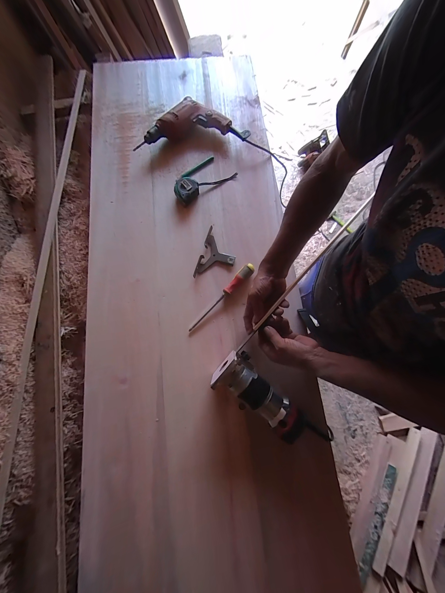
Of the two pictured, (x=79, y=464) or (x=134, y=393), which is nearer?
(x=134, y=393)

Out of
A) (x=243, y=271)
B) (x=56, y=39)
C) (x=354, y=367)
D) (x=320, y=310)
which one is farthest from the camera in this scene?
(x=56, y=39)

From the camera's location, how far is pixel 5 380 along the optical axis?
49.7 centimetres

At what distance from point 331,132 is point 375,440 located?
216.5cm

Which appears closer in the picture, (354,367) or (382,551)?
(354,367)

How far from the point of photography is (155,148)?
0.65 metres

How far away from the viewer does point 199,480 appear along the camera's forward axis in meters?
0.49

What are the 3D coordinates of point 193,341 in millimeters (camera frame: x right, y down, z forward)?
(-74, 115, 531)

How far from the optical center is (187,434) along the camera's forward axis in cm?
50.0

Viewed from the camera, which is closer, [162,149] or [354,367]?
[354,367]

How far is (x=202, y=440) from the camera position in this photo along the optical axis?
503mm

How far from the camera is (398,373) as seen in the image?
0.34m

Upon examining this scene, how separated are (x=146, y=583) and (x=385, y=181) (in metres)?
0.82

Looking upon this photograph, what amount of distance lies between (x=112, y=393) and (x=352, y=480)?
1.31m

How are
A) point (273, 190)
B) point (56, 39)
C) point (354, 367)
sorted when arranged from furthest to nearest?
point (56, 39), point (273, 190), point (354, 367)

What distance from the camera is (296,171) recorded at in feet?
5.11

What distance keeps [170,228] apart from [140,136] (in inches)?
13.30

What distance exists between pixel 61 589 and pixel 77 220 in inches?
34.23

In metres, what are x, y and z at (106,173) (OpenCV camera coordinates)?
(-0.353, -0.376, 0.631)

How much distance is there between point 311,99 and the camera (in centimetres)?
173.6

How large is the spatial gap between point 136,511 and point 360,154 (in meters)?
0.78

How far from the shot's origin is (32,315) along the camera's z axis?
1.783ft

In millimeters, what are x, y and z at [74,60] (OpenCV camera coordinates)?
(-626, -1000, 877)
